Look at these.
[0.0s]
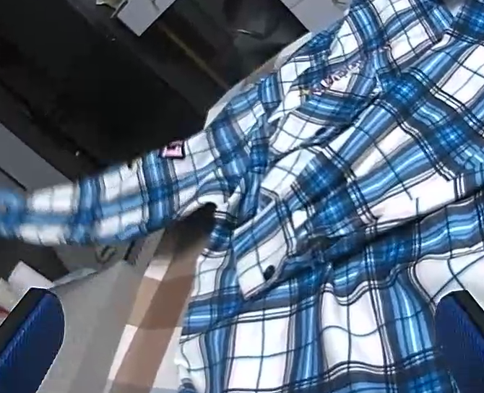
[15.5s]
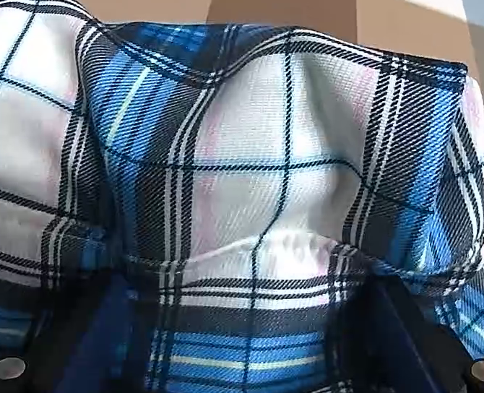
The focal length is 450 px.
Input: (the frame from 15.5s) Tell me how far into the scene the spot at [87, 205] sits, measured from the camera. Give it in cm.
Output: Roughly 10.5 cm
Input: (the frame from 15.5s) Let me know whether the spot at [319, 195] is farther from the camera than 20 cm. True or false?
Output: False
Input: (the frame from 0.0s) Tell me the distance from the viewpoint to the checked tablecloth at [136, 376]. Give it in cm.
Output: Roughly 37.0 cm
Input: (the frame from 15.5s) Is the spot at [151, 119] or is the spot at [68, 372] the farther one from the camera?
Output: The spot at [151, 119]
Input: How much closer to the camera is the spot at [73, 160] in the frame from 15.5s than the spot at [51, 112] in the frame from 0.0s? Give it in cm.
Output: 218.7 cm
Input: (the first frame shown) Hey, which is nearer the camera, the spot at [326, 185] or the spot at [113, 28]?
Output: The spot at [326, 185]
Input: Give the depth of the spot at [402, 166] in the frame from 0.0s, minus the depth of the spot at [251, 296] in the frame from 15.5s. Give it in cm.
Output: 18.9 cm
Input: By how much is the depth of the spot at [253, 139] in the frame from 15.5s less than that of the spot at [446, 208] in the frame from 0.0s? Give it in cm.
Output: 15.6 cm
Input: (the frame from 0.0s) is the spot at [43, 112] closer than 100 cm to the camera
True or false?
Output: False
